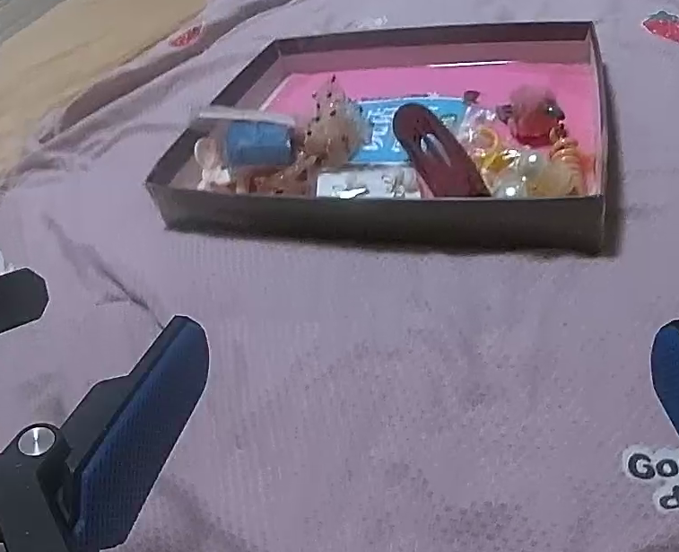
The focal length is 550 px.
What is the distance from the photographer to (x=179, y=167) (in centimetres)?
40.5

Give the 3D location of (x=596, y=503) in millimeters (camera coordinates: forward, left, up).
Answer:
(187, -95, -94)

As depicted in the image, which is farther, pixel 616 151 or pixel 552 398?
pixel 616 151

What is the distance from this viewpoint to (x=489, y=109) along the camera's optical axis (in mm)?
389

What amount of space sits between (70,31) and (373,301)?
1.062 meters

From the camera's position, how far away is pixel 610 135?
329 millimetres

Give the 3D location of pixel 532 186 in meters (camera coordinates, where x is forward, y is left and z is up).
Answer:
(0.280, -0.103, 0.047)

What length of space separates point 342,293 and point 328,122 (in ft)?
0.424

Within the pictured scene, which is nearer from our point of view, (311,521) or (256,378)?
(311,521)

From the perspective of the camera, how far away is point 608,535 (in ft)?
0.578

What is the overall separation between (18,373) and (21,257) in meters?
0.130

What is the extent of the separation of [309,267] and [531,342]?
0.134 m

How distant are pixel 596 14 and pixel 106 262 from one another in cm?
49.1

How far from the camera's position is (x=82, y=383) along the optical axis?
30.2 centimetres

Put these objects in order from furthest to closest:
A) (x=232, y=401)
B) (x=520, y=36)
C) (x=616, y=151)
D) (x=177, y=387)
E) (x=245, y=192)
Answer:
(x=520, y=36), (x=245, y=192), (x=616, y=151), (x=232, y=401), (x=177, y=387)

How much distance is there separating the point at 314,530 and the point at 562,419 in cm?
11.5

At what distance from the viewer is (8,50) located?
1086 millimetres

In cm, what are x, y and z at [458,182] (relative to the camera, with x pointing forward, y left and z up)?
(31.5, -7.0, 5.4)

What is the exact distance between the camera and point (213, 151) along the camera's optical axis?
386 millimetres

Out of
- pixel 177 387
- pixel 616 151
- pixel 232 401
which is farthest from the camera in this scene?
pixel 616 151

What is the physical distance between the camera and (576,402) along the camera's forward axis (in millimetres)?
220

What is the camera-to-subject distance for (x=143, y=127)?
1.644 ft

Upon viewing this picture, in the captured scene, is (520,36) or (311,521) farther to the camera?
(520,36)
